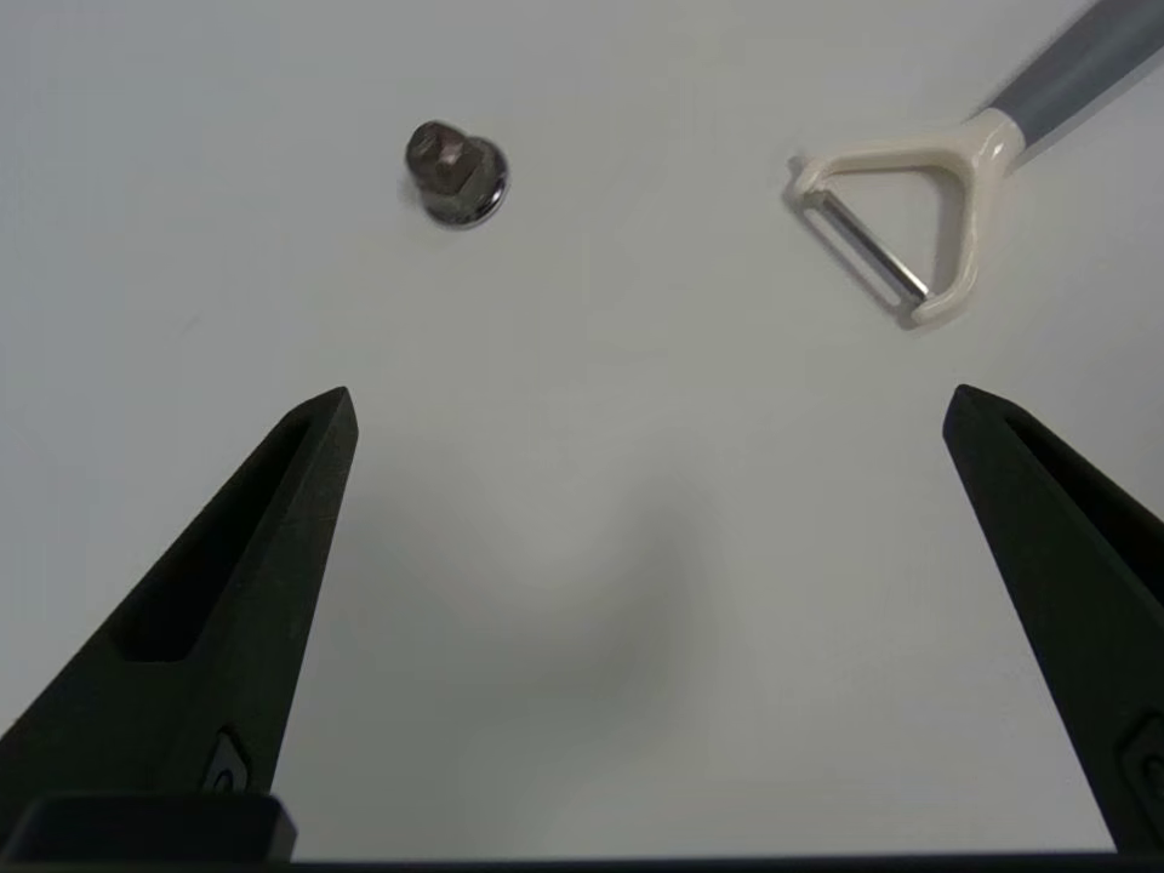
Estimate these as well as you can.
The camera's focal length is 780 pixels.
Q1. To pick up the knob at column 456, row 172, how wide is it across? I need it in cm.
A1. 3.7 cm

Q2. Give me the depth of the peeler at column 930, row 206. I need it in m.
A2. 0.248 m

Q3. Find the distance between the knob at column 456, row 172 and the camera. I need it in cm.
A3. 27.2 cm

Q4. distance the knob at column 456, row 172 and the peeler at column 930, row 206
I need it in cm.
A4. 15.8 cm

